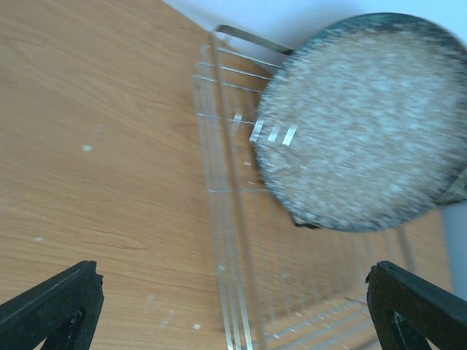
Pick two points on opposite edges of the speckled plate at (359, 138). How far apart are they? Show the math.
Physical size: about 27.1 cm
Edges: (359, 16), (359, 230)
Apparent size = 230 - 16 = 214 px
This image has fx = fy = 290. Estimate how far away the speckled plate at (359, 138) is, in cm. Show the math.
Depth = focal length * physical size / apparent size = 290 * 27.1 / 214 = 36.7 cm
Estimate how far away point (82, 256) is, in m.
0.292
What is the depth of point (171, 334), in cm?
31.9
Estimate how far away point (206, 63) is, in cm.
44.1
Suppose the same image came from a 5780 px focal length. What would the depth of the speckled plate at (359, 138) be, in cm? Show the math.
Depth = focal length * physical size / apparent size = 5780 * 27.1 / 214 = 732.0 cm
